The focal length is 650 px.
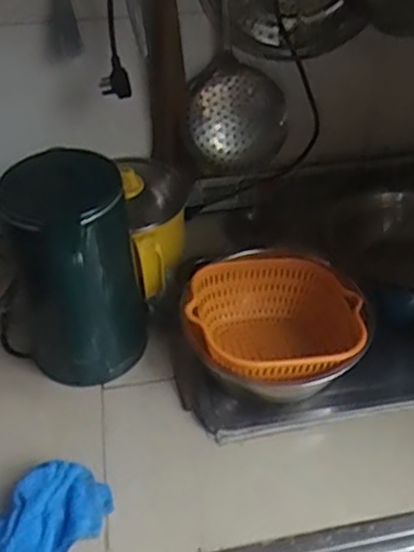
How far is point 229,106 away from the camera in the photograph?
87.0 centimetres

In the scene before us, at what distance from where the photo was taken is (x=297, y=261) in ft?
2.767

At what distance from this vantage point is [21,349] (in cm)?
83.4

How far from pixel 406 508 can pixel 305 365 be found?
0.185 meters

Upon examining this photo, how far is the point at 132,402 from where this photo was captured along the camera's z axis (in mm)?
771

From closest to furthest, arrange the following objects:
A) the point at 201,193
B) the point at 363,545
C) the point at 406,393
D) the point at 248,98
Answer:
the point at 363,545, the point at 406,393, the point at 248,98, the point at 201,193

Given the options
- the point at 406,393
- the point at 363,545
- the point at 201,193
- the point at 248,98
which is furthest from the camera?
the point at 201,193

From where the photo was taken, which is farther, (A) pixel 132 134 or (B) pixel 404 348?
(A) pixel 132 134

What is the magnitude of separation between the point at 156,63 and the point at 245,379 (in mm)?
423

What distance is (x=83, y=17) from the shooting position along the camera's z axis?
775 millimetres

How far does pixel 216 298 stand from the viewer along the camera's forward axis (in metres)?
0.839

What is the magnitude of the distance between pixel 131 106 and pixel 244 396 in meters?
0.406

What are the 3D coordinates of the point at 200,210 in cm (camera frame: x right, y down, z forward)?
(-0.9, -9.9, 98.6)

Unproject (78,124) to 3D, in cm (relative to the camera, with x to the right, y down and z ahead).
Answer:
(-17.0, -20.2, 87.4)

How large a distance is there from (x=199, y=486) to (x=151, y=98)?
0.496 metres

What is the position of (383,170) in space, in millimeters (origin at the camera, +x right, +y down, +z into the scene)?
(282, -168, 1020)

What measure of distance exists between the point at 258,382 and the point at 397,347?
0.711 ft

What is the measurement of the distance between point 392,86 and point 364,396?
446 millimetres

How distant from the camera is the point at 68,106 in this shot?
851mm

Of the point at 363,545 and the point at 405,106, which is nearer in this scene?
the point at 363,545

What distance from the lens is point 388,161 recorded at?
100.9cm

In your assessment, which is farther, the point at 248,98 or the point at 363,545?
the point at 248,98

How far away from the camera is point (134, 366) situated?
801mm
